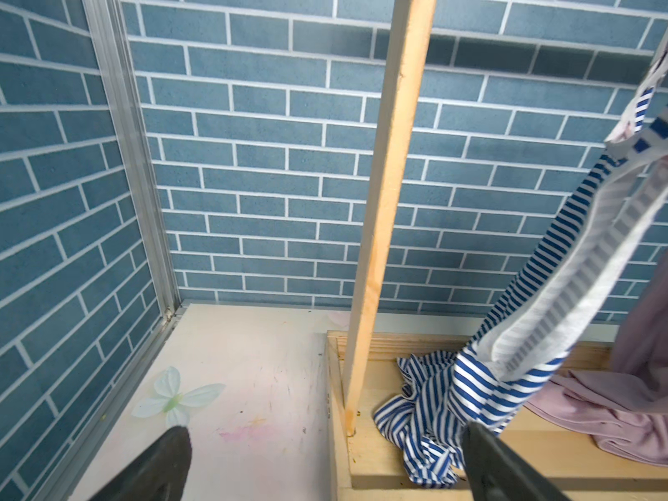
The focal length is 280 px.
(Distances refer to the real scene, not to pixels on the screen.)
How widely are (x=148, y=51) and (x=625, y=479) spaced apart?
840 mm

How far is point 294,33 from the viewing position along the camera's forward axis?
0.43 meters

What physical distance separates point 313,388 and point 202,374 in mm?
172

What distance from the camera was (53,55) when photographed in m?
0.33

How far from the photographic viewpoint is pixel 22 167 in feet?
0.96

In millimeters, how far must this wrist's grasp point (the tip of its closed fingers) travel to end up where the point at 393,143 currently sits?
174

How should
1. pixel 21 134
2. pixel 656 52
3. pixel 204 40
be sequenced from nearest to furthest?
pixel 21 134
pixel 204 40
pixel 656 52

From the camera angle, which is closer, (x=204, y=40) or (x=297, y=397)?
(x=297, y=397)

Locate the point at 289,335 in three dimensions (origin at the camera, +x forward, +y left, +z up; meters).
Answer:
(0.504, 0.083, -0.147)

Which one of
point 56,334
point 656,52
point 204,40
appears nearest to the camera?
point 56,334

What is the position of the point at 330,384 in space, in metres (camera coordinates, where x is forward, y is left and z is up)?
(0.365, 0.006, -0.169)

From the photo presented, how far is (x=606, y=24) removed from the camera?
1.461ft

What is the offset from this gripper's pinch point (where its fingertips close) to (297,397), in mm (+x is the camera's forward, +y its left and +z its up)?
(304, 50, -145)

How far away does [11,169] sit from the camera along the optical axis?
281mm

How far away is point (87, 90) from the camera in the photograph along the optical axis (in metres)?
0.38

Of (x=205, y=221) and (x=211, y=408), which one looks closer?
(x=211, y=408)

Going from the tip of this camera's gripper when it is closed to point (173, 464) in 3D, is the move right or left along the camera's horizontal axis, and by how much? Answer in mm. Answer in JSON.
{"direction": "left", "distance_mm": 43}

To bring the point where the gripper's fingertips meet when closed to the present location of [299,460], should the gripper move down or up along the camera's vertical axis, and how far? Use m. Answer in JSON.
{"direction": "down", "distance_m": 0.180}

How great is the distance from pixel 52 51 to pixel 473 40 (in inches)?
21.70

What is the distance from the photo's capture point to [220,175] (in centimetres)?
50.2

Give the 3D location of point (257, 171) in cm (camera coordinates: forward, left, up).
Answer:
(50.2, 13.8, 12.9)

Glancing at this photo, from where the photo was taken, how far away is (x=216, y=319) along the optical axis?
1.720 feet

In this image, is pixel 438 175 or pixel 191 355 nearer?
pixel 191 355

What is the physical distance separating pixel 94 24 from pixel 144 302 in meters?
0.40

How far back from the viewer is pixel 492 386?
0.761 feet

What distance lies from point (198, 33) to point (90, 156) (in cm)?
22.6

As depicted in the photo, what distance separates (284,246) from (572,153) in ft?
1.79
